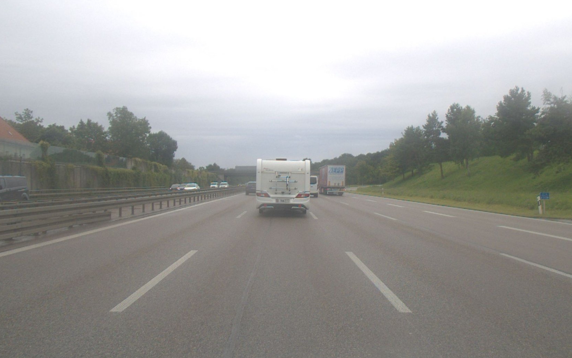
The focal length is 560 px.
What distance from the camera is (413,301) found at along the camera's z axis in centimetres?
727

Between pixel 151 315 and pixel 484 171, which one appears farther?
pixel 484 171

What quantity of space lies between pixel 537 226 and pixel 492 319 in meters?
16.5

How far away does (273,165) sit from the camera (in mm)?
24119

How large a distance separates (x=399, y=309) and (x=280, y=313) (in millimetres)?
1499

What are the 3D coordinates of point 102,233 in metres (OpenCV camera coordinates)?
(-5.16, 1.48, 15.80)

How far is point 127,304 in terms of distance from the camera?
7042 millimetres

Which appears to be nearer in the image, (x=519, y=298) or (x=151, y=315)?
(x=151, y=315)

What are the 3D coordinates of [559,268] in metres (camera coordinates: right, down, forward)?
(5.08, 1.58, 10.26)

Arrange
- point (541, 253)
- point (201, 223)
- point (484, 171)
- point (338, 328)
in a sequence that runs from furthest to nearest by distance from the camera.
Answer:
point (484, 171), point (201, 223), point (541, 253), point (338, 328)

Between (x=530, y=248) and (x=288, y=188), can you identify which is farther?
(x=288, y=188)

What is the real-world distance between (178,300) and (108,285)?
1.57m

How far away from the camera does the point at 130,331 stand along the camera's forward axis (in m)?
5.68

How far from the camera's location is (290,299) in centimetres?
733

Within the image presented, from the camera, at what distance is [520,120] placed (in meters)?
62.3

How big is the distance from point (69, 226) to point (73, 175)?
60978 mm

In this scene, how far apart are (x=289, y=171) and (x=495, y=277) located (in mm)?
15365

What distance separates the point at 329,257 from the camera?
1157 cm

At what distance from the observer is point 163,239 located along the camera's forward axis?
47.7ft

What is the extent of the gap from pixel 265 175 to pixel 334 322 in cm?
1805

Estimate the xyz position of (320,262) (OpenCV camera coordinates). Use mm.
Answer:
(678, 1529, 10786)

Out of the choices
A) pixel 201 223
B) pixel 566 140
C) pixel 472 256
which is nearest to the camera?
pixel 472 256

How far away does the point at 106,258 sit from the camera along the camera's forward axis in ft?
36.0
